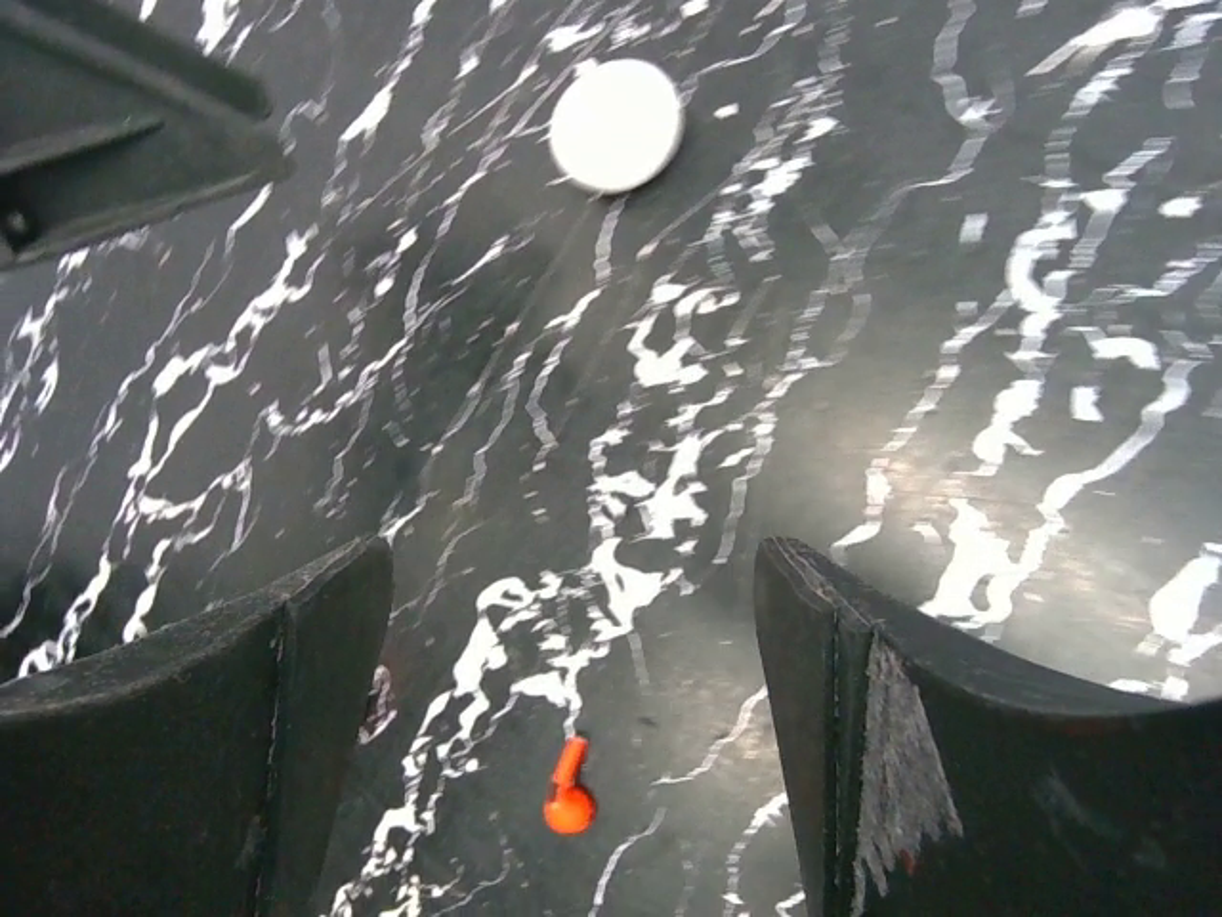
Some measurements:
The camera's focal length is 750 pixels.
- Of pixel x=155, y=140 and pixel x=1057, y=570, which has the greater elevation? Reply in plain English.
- Pixel x=155, y=140 is higher.
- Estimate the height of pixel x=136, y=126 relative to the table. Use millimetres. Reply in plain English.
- Its height is 134 mm.
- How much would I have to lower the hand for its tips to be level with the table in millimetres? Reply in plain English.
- The drop is 130 mm.
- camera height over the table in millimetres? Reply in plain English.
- It's 269 mm up.
